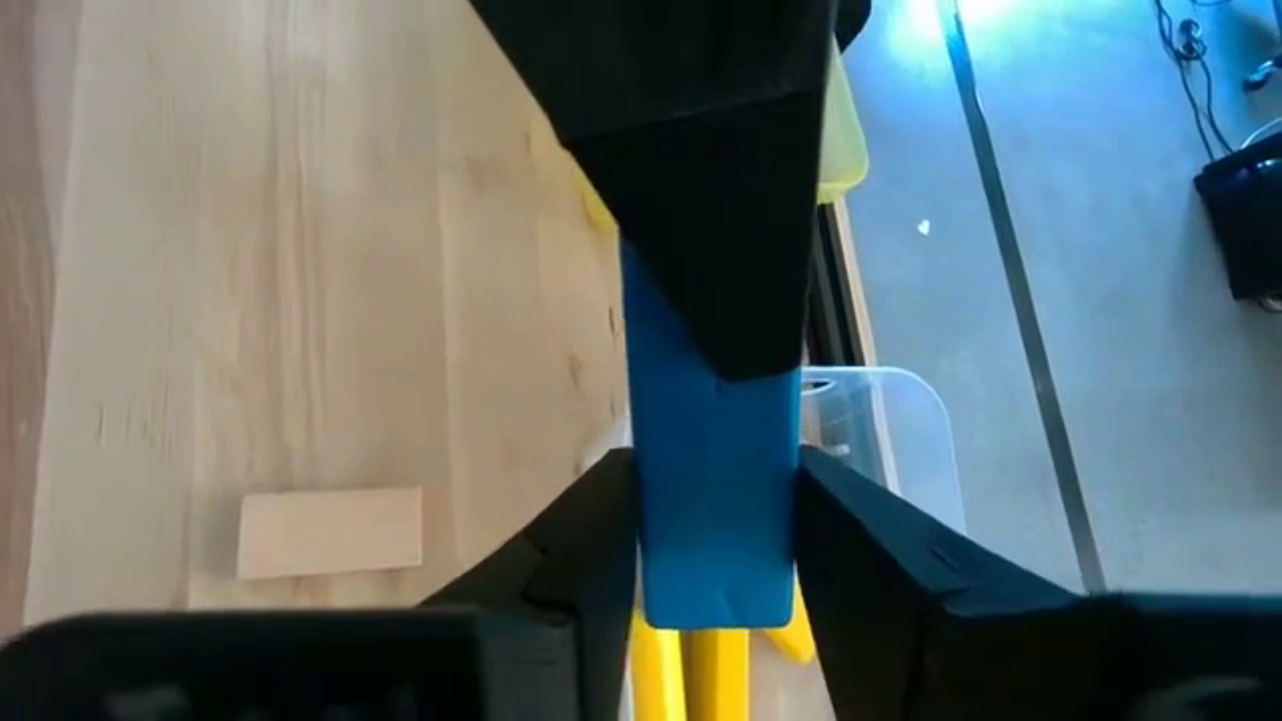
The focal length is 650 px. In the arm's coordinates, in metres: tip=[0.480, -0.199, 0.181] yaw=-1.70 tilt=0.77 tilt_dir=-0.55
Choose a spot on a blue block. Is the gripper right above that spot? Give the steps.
Blue block: at (714, 427)
Spot straight below the gripper: (714, 473)
Offset right in the picture ≈ -0.009 m
Offset up in the picture ≈ 0.003 m
Picture right, in the arm's axes = (cos(yaw), sin(yaw)) = (cos(-1.70), sin(-1.70)) = (-0.129, -0.992)
Picture up, in the arm's axes = (-sin(yaw), cos(yaw)) = (0.992, -0.129)
Move = offset right * picture right + offset up * picture up = -0.009 * (-0.129, -0.992) + 0.003 * (0.992, -0.129) = (0.004, 0.009) m
Goal = tip + move = (0.480, -0.199) + (0.004, 0.009) = (0.484, -0.190) m
Length of the move = sqrt(0.004^2 + 0.009^2) = 0.010 m
Lined up (within 0.02 m)? 0.010 < 0.02, so yes
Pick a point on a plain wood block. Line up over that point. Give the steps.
Plain wood block: at (317, 531)
Spot straight below the gripper: (714, 473)
Offset right in the picture ≈ -0.074 m
Offset up in the picture ≈ -0.002 m
Picture right, in the arm's axes = (cos(yaw), sin(yaw)) = (cos(-1.70), sin(-1.70)) = (-0.129, -0.992)
Picture up, in the arm's axes = (-sin(yaw), cos(yaw)) = (0.992, -0.129)
Move = offset right * picture right + offset up * picture up = -0.074 * (-0.129, -0.992) + (-0.002) * (0.992, -0.129) = (0.008, 0.074) m
Goal = tip + move = (0.480, -0.199) + (0.008, 0.074) = (0.488, -0.125) m
Length of the move = sqrt(0.008^2 + 0.074^2) = 0.074 m
Lined up before the move (within 0.02 m)? 0.074 >= 0.02, so no
